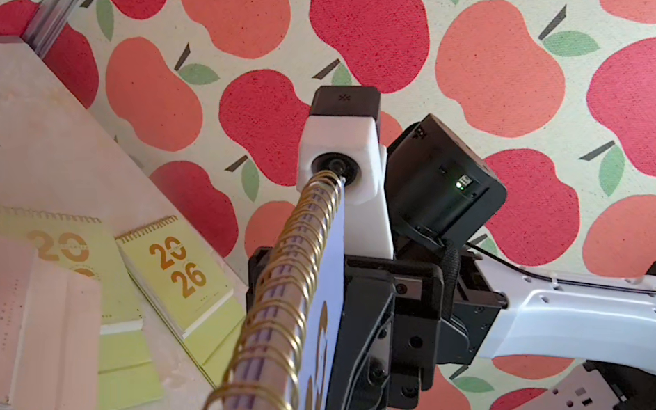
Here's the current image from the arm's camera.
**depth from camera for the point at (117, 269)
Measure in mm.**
Around 513 mm.

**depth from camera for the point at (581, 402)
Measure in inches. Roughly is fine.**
Around 18 in.

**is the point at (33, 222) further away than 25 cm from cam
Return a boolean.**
True

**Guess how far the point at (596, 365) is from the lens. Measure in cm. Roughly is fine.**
Around 46 cm.

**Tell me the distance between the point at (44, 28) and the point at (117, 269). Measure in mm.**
Around 439 mm.

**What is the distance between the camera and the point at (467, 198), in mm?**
Around 267 mm.

